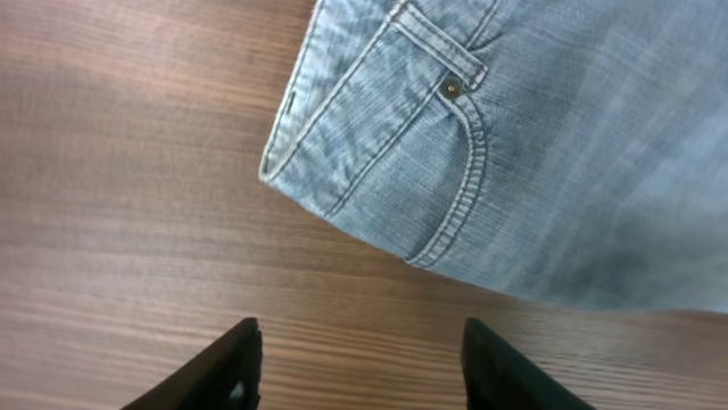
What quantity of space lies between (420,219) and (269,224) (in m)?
0.085

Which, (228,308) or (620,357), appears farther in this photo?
(620,357)

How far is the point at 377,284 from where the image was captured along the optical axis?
222 mm

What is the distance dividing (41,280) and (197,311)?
0.085m

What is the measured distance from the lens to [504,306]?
235 millimetres

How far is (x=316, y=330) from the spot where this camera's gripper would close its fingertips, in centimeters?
14.4

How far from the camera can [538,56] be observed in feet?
0.610

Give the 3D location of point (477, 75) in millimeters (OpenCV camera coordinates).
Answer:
(56, -65, 184)

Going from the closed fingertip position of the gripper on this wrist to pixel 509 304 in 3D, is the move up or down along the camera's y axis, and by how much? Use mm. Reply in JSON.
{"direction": "down", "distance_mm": 29}

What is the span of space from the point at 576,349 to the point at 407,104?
0.205m

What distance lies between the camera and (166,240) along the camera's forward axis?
0.203m

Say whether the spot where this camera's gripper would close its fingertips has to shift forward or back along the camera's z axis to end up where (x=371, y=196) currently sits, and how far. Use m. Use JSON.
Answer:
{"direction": "forward", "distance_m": 0.108}

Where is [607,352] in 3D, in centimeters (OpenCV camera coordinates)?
(17.0, 10.2, 25.5)

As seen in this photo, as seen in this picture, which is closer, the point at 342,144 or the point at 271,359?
the point at 342,144

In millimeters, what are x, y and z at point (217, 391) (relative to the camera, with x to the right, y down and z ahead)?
(-27, 35, 69)

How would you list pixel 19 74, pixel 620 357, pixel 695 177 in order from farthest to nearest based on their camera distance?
pixel 620 357 → pixel 695 177 → pixel 19 74

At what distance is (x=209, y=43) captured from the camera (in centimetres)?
17.3

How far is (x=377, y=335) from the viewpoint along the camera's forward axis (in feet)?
0.769

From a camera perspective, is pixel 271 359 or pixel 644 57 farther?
pixel 271 359

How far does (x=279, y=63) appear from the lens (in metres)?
0.178

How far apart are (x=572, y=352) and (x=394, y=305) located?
133mm

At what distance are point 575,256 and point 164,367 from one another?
0.263m

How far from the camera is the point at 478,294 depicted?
0.756 feet

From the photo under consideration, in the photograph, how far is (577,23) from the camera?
183mm

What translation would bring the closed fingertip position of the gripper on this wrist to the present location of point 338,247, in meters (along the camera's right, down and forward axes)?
(-0.014, -0.010, 0.117)

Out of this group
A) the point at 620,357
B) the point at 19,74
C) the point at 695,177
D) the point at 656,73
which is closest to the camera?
the point at 19,74

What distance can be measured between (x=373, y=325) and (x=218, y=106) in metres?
0.155
